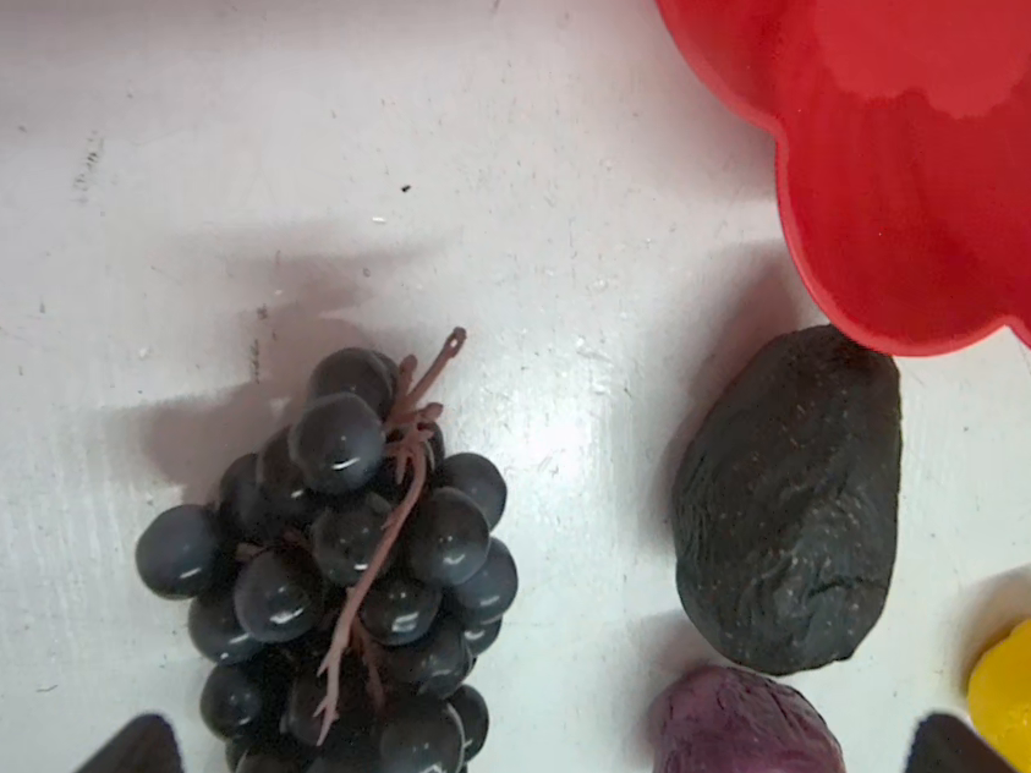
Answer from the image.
The blackish plastic avocado seen at (793,464): how wide in centimeters?
Maybe 5.7 cm.
How far into the scene is the blackish plastic avocado seen at (793,464), counting from the camera in centimeters?
The blackish plastic avocado seen at (793,464) sits about 20.8 cm away.
